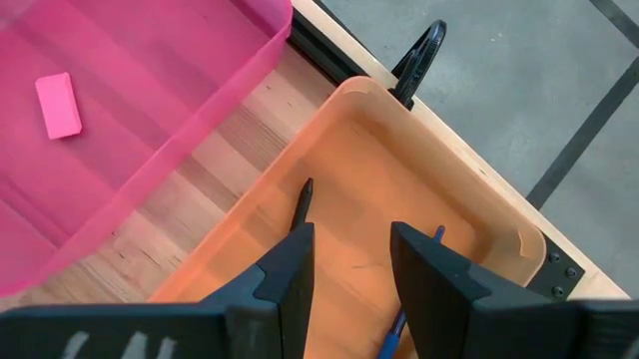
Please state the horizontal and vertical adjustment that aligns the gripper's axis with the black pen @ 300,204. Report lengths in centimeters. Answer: 3.1cm left, 5.8cm down
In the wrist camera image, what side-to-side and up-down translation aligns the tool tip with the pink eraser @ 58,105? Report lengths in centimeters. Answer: 21.6cm left, 2.3cm up
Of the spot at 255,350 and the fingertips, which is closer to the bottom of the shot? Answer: the spot at 255,350
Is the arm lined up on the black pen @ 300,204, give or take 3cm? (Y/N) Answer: N
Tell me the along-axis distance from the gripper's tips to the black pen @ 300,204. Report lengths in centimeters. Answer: 14.9cm
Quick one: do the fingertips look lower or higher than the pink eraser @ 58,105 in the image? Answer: lower
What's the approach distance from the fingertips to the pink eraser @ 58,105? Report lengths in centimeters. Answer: 15.6cm
